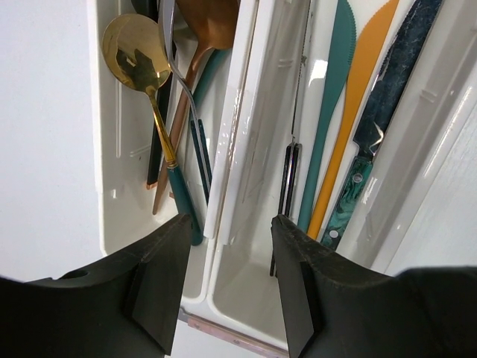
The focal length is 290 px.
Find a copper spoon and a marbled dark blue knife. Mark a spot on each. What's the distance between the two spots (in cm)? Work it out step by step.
Copper spoon: at (211, 19), depth ≈ 15.6 cm
Marbled dark blue knife: at (405, 50), depth ≈ 15.6 cm
Offset across the image ≈ 10.6 cm
Depth offset = 15.6 - 15.6 = 0.0 cm
Distance = sqrt(offset across the image^2 + depth offset^2) = sqrt(10.6^2 + 0.0^2) = 10.6 cm
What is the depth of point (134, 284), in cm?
7.4
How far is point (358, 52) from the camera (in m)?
0.165
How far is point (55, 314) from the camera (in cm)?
4.8
